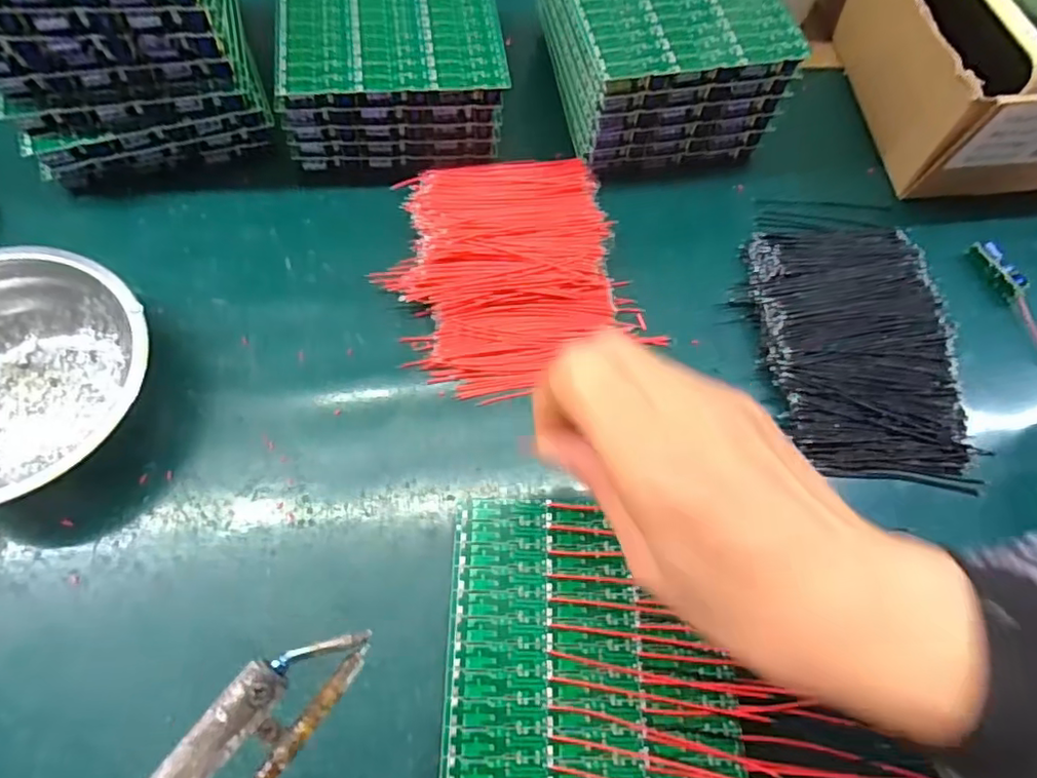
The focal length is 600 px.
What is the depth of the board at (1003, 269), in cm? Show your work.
Edges: (976, 241), (1022, 294)
Physical span ~ 4.4 cm
Span in pixels = sqrt((1022 - 976)**2 + (294 - 241)**2) = 70 px
Depth = focal length * physical span / span in pixels = 600 * 4.4 / 70 = 37.7 cm
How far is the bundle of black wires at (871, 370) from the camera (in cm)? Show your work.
Edges: (801, 212), (917, 484)
Physical span ~ 17.1 cm
Span in pixels = sqrt((917 - 801)**2 + (484 - 212)**2) = 296 px
Depth = focal length * physical span / span in pixels = 600 * 17.1 / 296 = 34.7 cm
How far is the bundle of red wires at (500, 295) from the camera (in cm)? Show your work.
Edges: (426, 171), (526, 395)
Physical span ~ 14.2 cm
Span in pixels = sqrt((526 - 426)**2 + (395 - 171)**2) = 245 px
Depth = focal length * physical span / span in pixels = 600 * 14.2 / 245 = 34.8 cm
